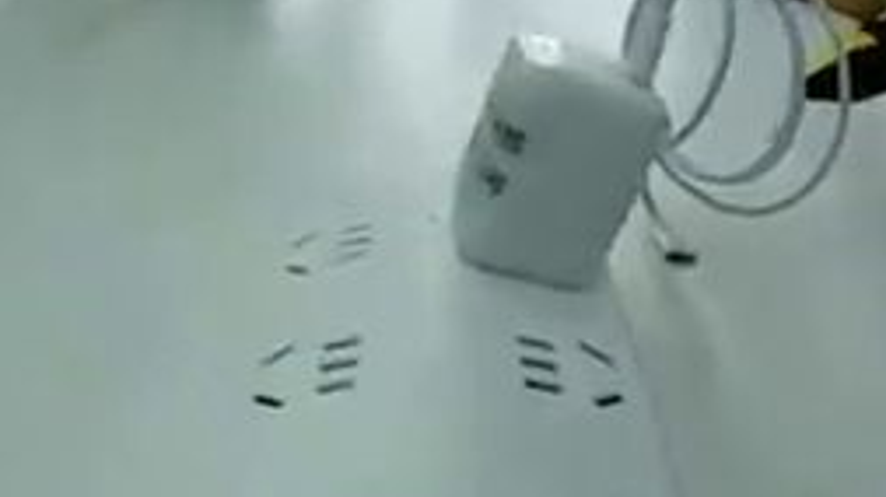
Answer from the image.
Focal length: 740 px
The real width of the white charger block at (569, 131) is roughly 3.8 cm.
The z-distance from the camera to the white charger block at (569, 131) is 15.5 cm.
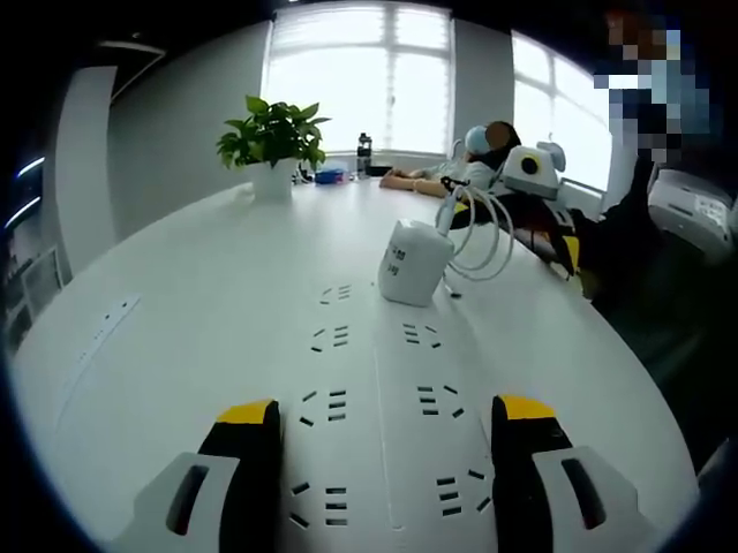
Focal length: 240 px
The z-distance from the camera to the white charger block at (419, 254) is 14.9 cm.
